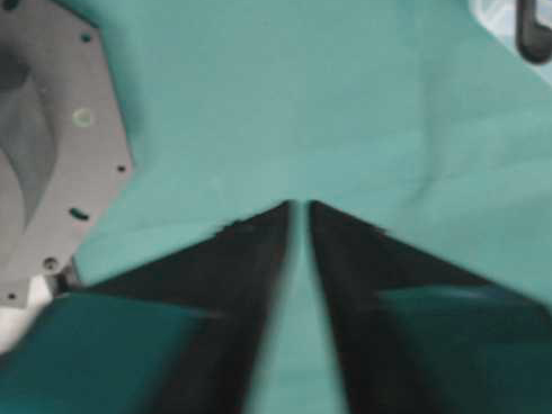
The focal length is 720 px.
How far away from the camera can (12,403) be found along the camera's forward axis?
95 mm

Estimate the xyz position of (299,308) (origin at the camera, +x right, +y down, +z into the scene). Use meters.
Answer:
(0.017, 0.073, 0.516)

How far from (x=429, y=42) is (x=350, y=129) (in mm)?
71

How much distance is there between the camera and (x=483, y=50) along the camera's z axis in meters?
0.432

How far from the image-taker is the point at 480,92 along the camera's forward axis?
0.446 metres

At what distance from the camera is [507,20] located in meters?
0.369

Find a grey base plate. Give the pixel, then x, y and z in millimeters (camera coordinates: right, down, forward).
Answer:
(26, 134), at (-141, -41, 407)

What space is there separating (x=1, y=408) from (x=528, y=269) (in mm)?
77

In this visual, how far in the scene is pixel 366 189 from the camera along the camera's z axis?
0.472 m

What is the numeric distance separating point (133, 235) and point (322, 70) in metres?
0.303

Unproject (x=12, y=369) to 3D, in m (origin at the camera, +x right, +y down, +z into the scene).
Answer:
(-0.035, 0.021, 0.096)

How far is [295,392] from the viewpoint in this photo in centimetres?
55.7

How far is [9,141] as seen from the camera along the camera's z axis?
0.390m

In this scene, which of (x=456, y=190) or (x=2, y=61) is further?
(x=456, y=190)

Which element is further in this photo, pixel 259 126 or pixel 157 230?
pixel 259 126

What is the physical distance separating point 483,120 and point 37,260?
0.386 meters

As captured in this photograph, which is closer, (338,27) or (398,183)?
(338,27)

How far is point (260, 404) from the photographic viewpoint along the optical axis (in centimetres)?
56.1
